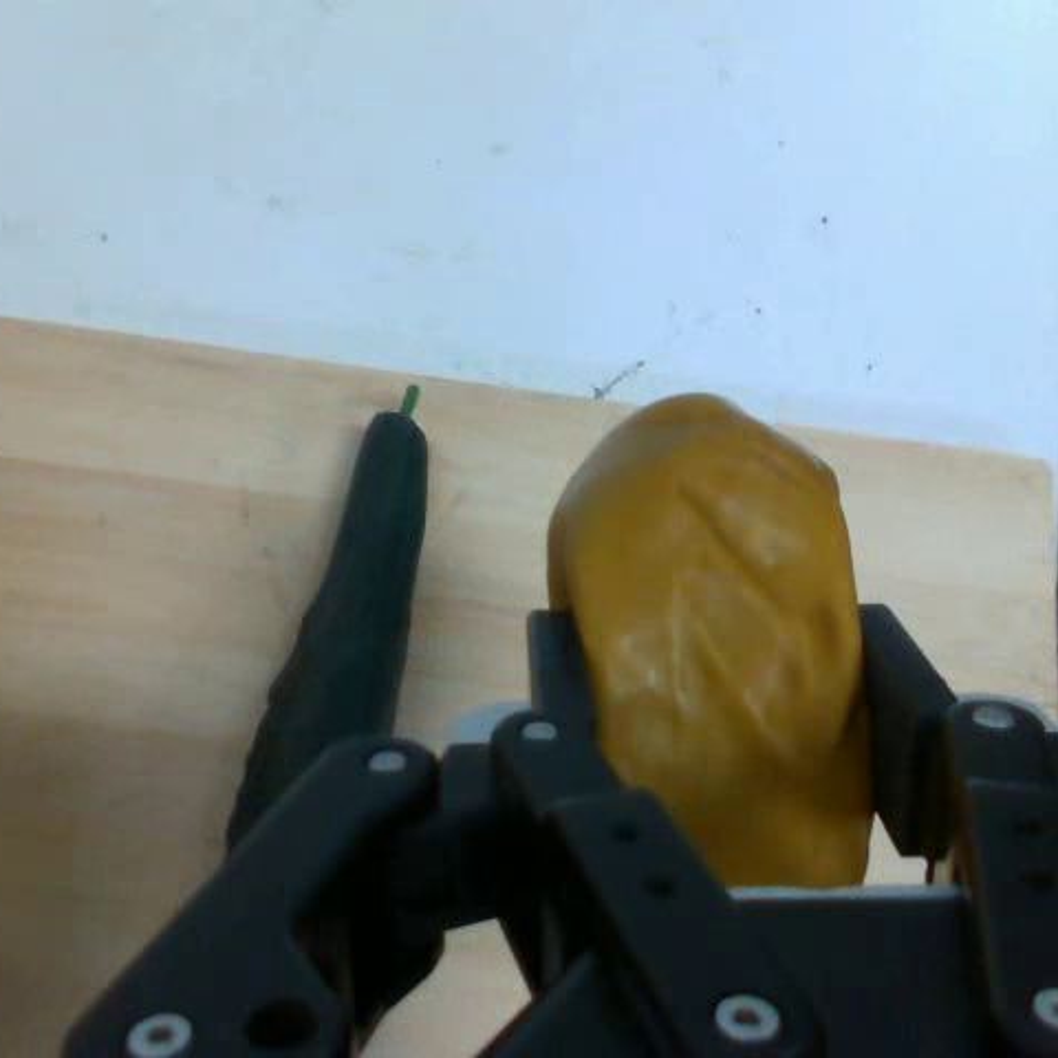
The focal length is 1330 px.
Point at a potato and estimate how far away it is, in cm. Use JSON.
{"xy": [717, 618], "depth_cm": 17.6}
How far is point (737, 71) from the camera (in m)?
0.473
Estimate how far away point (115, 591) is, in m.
0.374
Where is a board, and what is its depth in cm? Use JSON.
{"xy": [78, 571], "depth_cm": 37.5}
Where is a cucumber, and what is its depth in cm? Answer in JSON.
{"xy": [342, 640], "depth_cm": 34.1}
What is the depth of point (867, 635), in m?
0.184
